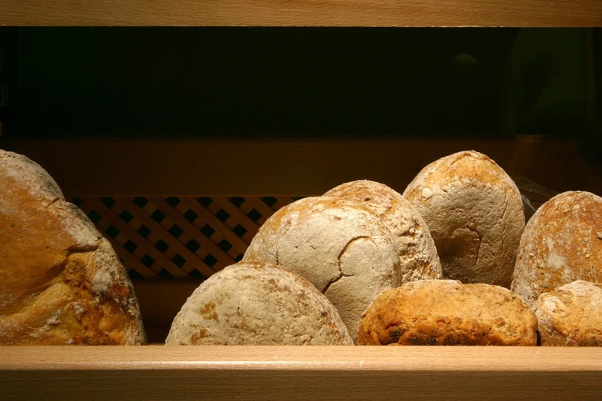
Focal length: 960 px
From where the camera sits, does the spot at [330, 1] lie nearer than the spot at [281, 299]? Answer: No.
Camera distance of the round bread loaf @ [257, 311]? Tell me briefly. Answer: Looks like 1.22 m.
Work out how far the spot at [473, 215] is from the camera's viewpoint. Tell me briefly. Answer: 1.60 m or so.
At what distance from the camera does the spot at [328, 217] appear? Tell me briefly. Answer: About 1.42 m from the camera.
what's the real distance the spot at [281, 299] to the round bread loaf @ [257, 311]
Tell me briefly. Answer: 0.03 m or so.
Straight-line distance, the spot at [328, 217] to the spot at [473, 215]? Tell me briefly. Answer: About 0.31 m apart.
